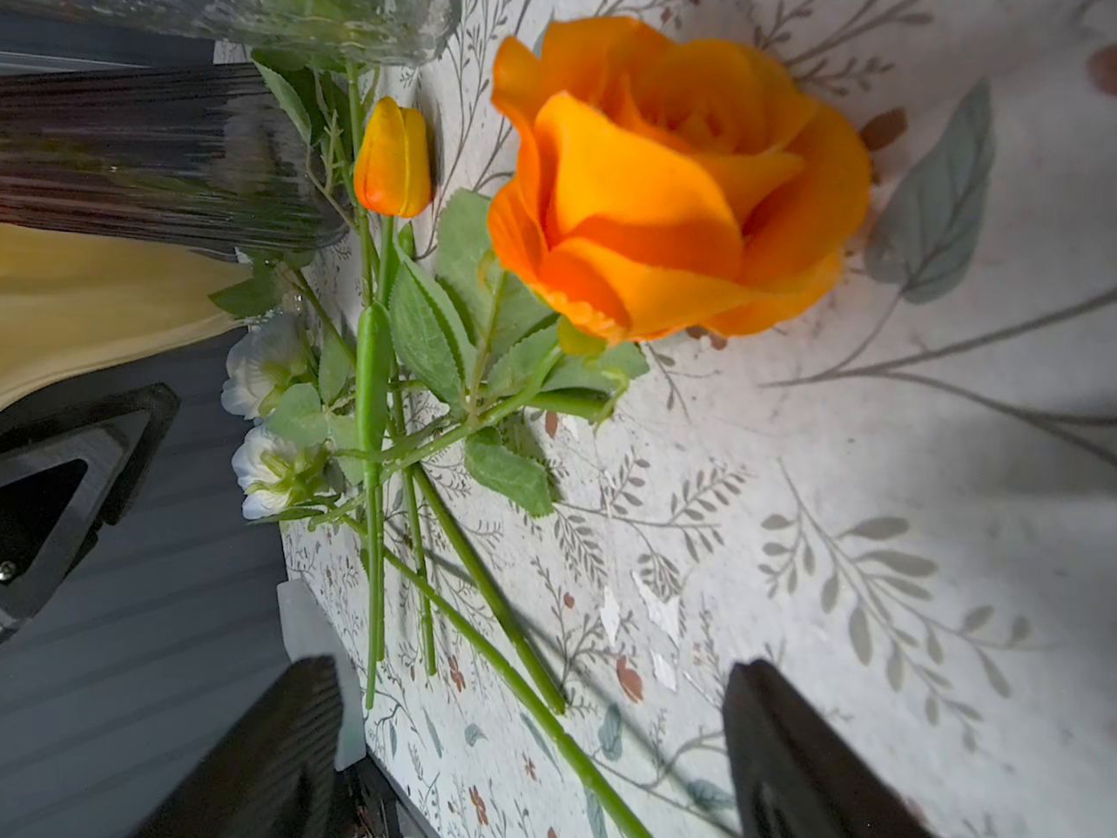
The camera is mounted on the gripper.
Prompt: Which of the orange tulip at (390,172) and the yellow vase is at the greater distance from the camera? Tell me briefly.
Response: The yellow vase is the farther one.

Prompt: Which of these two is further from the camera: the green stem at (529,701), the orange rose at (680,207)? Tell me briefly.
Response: I think the green stem.

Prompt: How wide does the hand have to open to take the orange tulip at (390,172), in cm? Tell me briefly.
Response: 2.8 centimeters, roughly.

